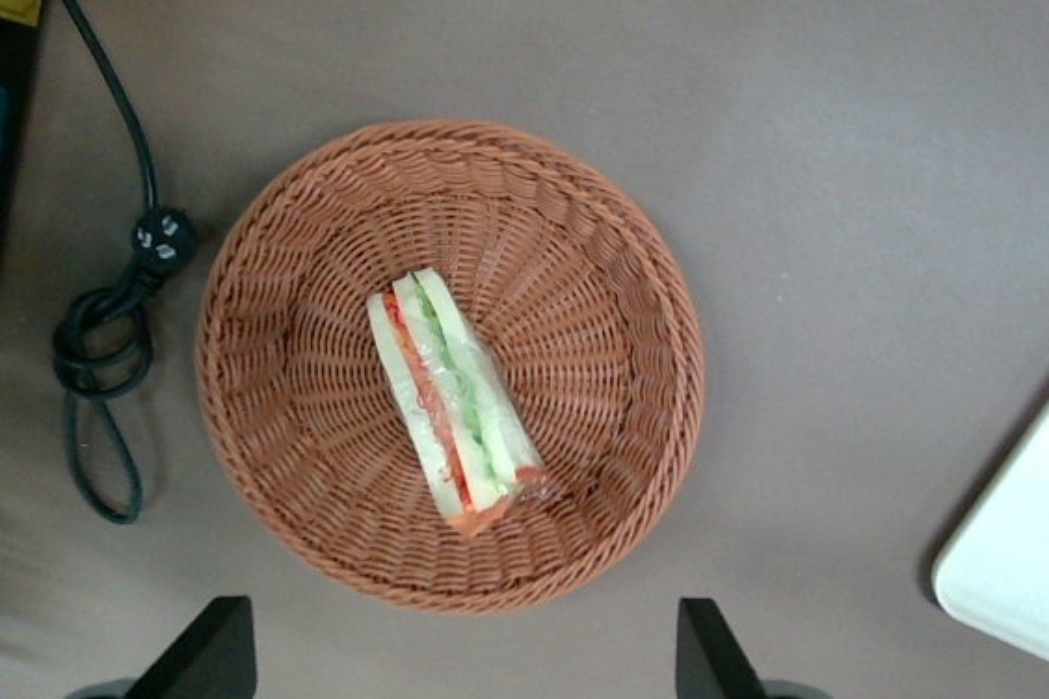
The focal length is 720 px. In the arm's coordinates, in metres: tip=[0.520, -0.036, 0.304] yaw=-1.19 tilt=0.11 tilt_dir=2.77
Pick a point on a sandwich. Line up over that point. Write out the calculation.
Sandwich: at (473, 447)
Spot straight below the gripper: (538, 349)
Gap right in the image: about -0.027 m
Gap up in the image: about -0.030 m
Image right, in the arm's axes = (cos(yaw), sin(yaw)) = (cos(-1.19), sin(-1.19)) = (0.372, -0.928)
Image up, in the arm's axes = (-sin(yaw), cos(yaw)) = (0.928, 0.372)
Move = gap right * image right + gap up * image up = -0.027 * (0.372, -0.928) + (-0.030) * (0.928, 0.372) = (-0.038, 0.014) m
Goal = tip + move = (0.520, -0.036) + (-0.038, 0.014) = (0.482, -0.022) m
Length of the move = sqrt((-0.038)^2 + 0.014^2) = 0.040 m
Lined up already (within 0.02 m)? 0.040 >= 0.02, so no
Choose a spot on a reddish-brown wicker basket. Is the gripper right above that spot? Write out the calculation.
Reddish-brown wicker basket: at (551, 261)
Spot straight below the gripper: (538, 349)
Gap right in the image: about 0.008 m
Gap up in the image: about 0.053 m
Image right, in the arm's axes = (cos(yaw), sin(yaw)) = (cos(-1.19), sin(-1.19)) = (0.372, -0.928)
Image up, in the arm's axes = (-sin(yaw), cos(yaw)) = (0.928, 0.372)
Move = gap right * image right + gap up * image up = 0.008 * (0.372, -0.928) + 0.053 * (0.928, 0.372) = (0.052, 0.012) m
Goal = tip + move = (0.520, -0.036) + (0.052, 0.012) = (0.572, -0.024) m
Length of the move = sqrt(0.052^2 + 0.012^2) = 0.053 m
Lined up (within 0.02 m)? 0.053 >= 0.02, so no
